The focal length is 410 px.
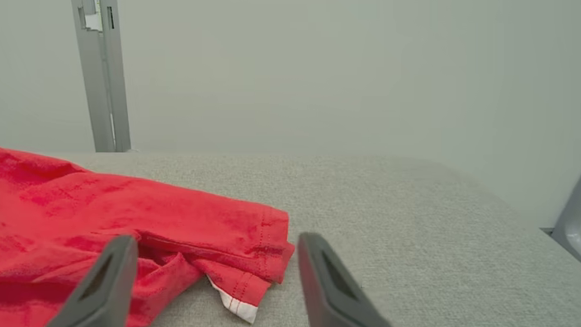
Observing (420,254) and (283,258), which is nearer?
(283,258)

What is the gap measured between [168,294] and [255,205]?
0.093 metres

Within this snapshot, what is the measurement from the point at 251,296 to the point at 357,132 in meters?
0.637

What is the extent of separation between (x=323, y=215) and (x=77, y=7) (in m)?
0.566

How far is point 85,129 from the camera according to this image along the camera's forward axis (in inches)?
28.75

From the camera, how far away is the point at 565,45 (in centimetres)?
84.1

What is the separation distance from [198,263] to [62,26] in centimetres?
60.3

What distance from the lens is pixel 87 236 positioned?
0.215 m

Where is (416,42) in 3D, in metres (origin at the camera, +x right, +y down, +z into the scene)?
(0.211, -0.206, 0.792)

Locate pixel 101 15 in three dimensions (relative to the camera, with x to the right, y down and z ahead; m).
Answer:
(-0.318, -0.255, 0.669)

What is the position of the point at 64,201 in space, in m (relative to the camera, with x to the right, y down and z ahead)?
(-0.164, 0.027, 0.271)

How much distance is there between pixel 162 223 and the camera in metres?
0.264

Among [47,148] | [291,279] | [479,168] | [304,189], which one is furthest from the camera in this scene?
[479,168]

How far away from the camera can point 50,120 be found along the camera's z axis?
2.332 feet

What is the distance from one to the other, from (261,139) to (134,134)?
0.816ft

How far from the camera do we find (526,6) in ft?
2.625

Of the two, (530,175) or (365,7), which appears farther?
(530,175)

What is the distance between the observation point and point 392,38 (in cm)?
78.2

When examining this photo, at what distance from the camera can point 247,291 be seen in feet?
0.790

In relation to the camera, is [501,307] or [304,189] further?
[304,189]

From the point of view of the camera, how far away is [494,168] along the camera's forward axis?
928mm

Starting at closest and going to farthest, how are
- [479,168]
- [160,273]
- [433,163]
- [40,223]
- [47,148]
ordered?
1. [160,273]
2. [40,223]
3. [433,163]
4. [47,148]
5. [479,168]

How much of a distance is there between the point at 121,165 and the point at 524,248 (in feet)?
1.274
